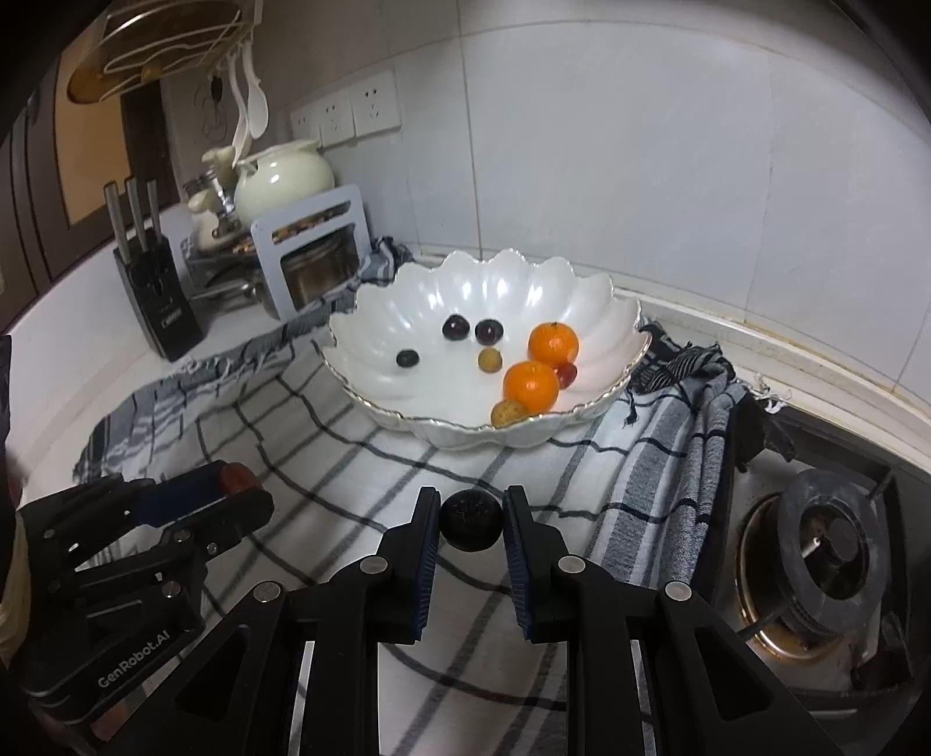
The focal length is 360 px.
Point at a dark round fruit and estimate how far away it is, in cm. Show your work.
Position in the image: (470, 518)
Edge pixels: (471, 488), (471, 552)
Size in the image = 552 − 488 = 64 px
Actual size ≈ 2.1 cm
Distance = focal length × actual size / size in the image = 360 × 2.1 / 64 = 11.8 cm
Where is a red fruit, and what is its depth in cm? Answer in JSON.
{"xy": [568, 374], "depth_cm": 30.1}
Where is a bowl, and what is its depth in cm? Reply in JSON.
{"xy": [524, 273], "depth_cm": 39.6}
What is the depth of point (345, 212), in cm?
45.2
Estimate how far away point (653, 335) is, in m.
0.335
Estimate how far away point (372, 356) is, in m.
0.335
